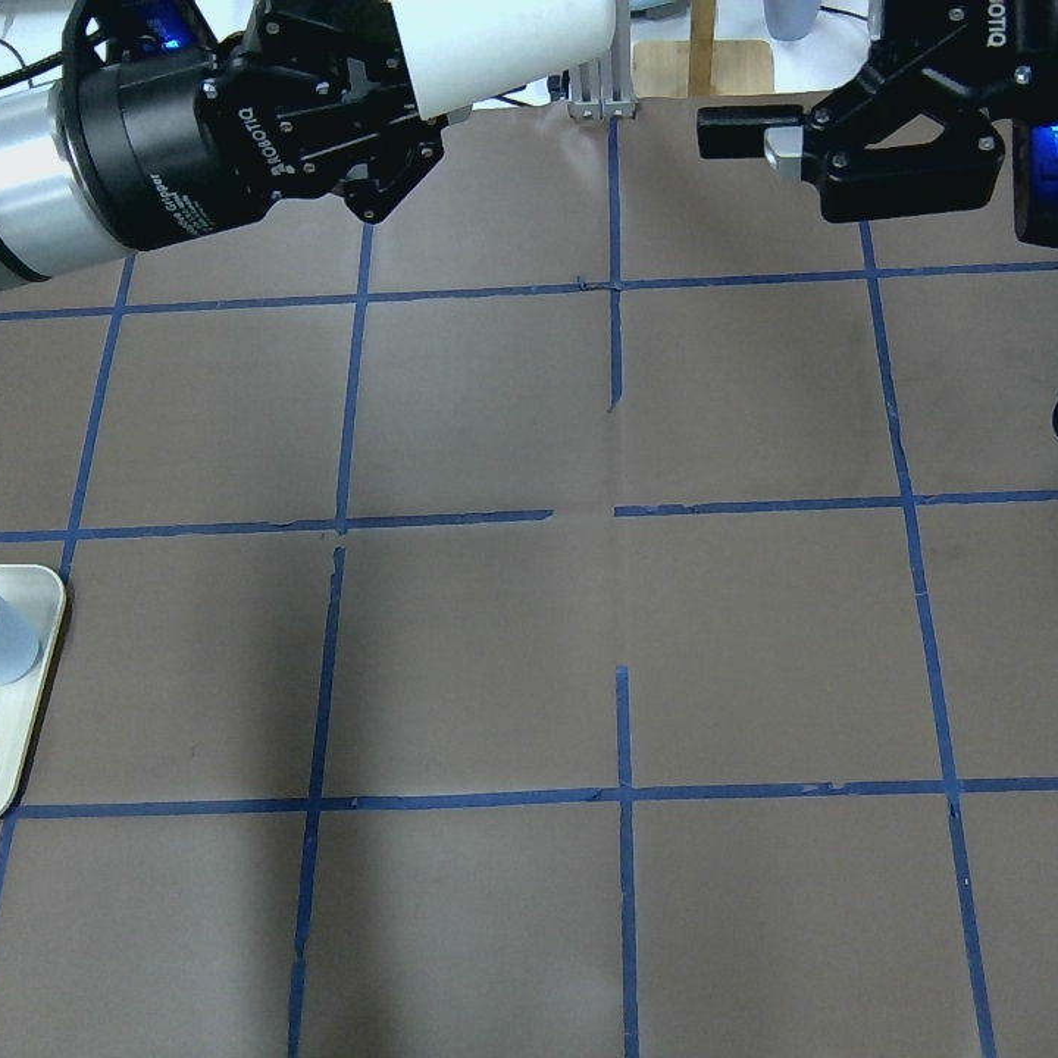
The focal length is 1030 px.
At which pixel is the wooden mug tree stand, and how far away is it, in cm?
(704, 65), 116.9 cm
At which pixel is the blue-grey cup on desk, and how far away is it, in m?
(789, 19), 1.190 m
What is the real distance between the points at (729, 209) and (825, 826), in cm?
58.9
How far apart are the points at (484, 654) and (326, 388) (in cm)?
30.3
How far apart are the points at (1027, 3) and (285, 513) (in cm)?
71.2
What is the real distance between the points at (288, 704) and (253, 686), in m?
0.034
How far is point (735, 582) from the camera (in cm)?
85.2
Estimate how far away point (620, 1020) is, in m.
0.717
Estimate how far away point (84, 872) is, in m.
0.780
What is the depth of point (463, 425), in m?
0.926
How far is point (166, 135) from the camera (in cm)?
41.2
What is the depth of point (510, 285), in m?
0.988
